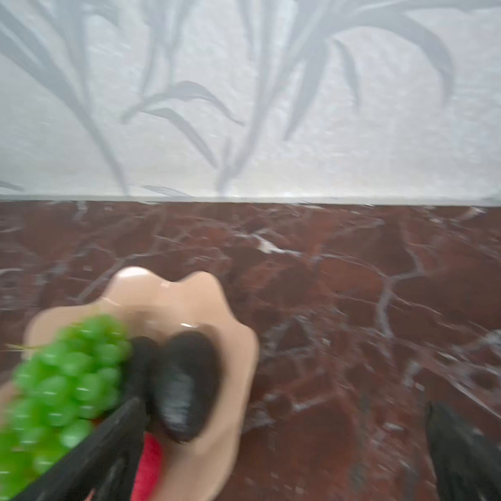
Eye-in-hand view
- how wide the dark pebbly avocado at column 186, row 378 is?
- 2.3 inches
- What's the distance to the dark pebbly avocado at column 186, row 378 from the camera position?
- 9.7 inches
